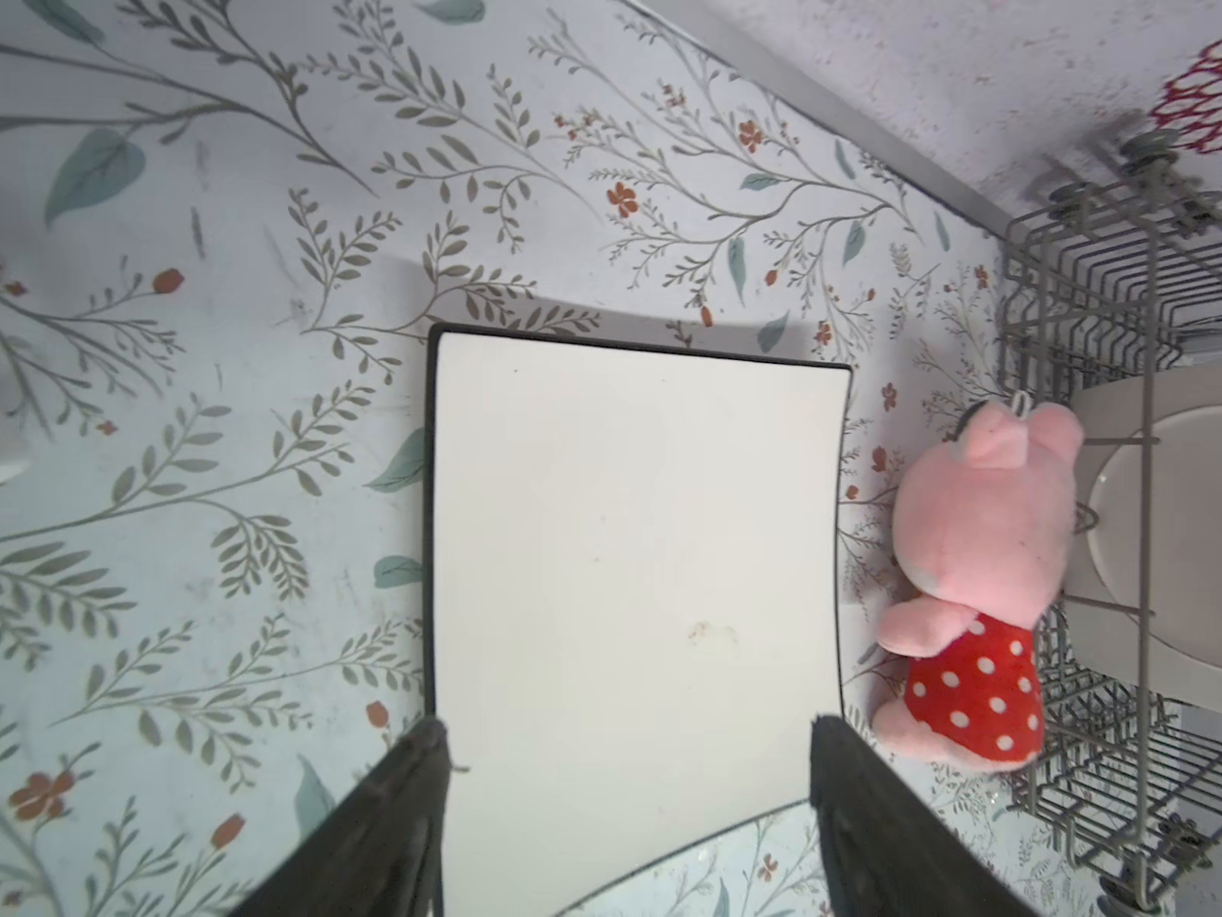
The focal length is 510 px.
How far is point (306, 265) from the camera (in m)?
0.178
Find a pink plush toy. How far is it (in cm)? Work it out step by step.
Pixel: (987, 491)
Edge pixels: (951, 764), (998, 402)
Span in pixels = √((998 - 951)² + (764 - 402)²) = 365 px
True span ≈ 19.2 cm
Depth = focal length · true span / span in pixels = 510 · 19.2 / 365 = 26.8 cm
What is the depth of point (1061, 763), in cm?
45.3
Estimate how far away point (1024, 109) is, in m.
0.353
